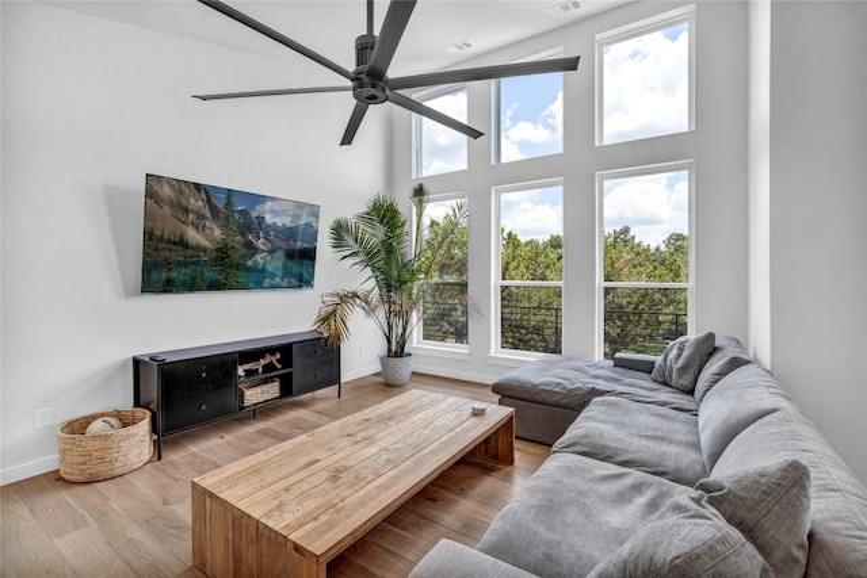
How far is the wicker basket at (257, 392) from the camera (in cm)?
352.9
